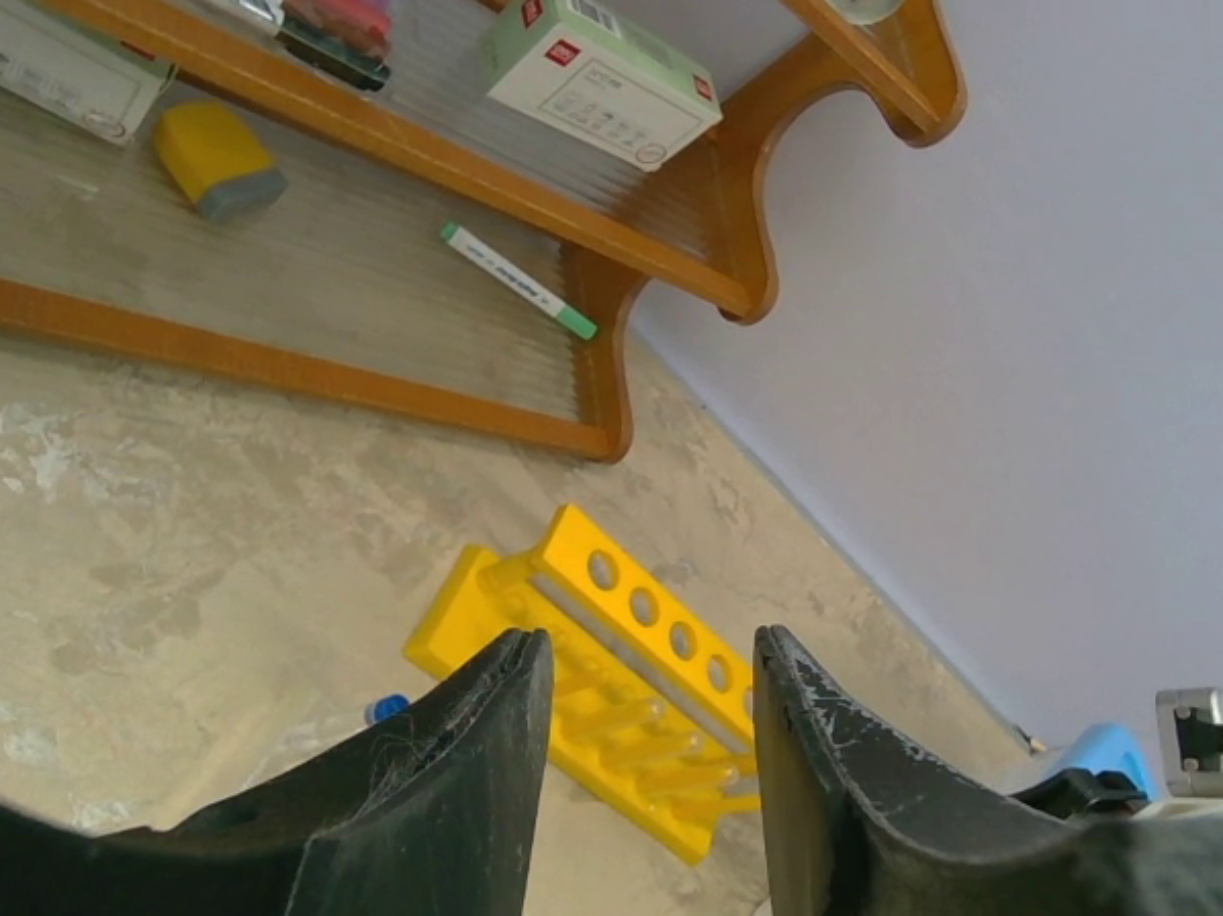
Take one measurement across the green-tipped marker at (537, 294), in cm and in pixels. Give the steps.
Actual span: about 11.9 cm
Edge pixels: (444, 228), (594, 334)
Span in pixels = sqrt((594 - 444)^2 + (334 - 228)^2) = 184 px
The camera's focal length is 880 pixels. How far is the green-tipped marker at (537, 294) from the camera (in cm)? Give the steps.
Depth = focal length * actual span / span in pixels = 880 * 11.9 / 184 = 56.9 cm
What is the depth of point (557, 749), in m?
0.496
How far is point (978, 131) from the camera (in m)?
0.540
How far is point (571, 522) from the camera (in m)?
0.453
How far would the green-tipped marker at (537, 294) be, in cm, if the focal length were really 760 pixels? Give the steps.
Depth = focal length * actual span / span in pixels = 760 * 11.9 / 184 = 49.2 cm
